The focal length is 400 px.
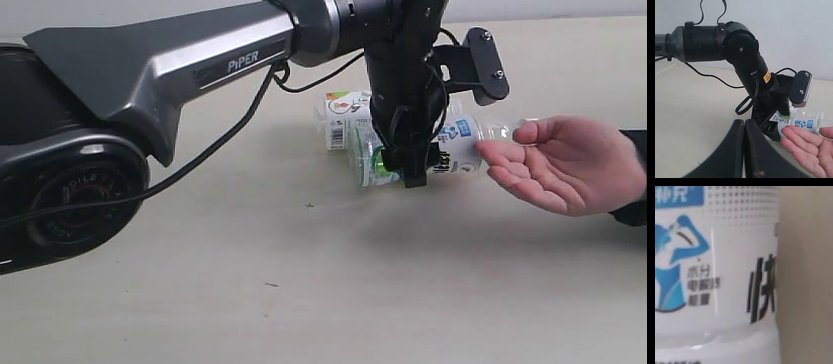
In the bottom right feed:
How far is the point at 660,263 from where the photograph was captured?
9.5cm

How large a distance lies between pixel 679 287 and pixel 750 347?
25 millimetres

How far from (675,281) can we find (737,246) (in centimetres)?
1.7

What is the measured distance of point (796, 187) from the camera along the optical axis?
158 mm

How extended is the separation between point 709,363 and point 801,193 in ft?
0.276

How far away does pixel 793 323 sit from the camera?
6.44 inches

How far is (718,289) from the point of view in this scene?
0.098 m

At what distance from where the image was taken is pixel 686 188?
91 millimetres

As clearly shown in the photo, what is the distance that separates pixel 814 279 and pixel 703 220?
0.077 meters

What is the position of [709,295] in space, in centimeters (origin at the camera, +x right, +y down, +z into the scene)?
(-0.9, 0.5, 9.8)

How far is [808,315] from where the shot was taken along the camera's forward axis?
16.2cm

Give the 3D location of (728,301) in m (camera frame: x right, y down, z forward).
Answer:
(-0.004, 0.007, 0.100)

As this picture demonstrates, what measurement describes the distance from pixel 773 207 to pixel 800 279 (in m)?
0.058

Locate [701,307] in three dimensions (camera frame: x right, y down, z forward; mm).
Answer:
(-10, 8, 98)

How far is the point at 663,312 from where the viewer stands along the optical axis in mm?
97

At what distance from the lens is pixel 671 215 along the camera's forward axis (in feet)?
0.303

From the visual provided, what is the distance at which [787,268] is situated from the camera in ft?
0.530
